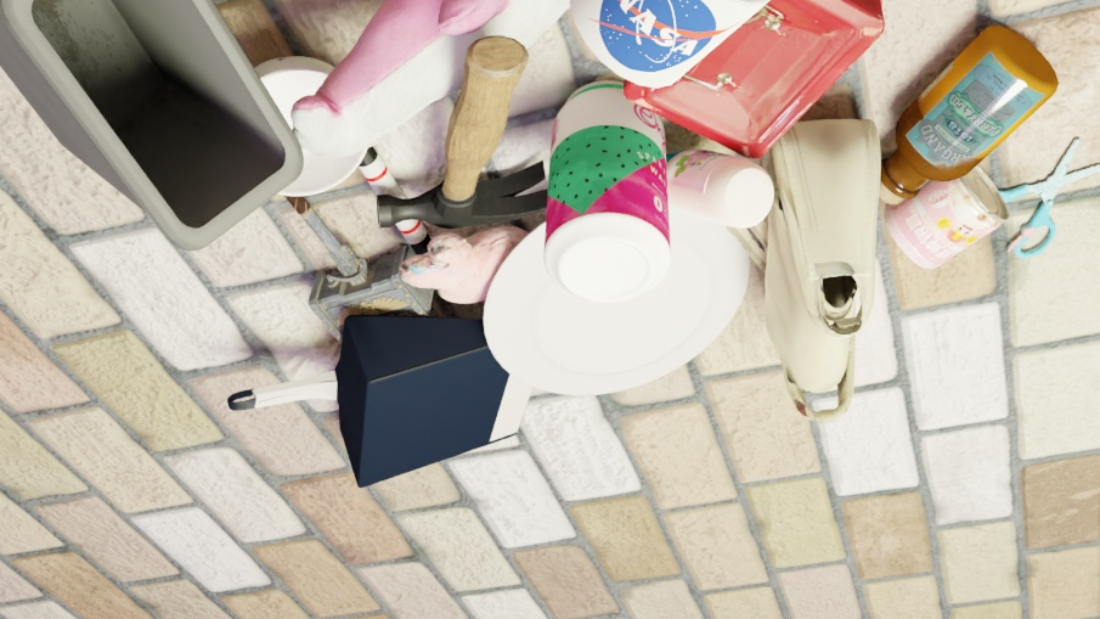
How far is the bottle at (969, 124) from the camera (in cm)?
84.5
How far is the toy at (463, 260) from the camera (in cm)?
94.4
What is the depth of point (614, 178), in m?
0.778
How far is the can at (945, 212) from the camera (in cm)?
90.6
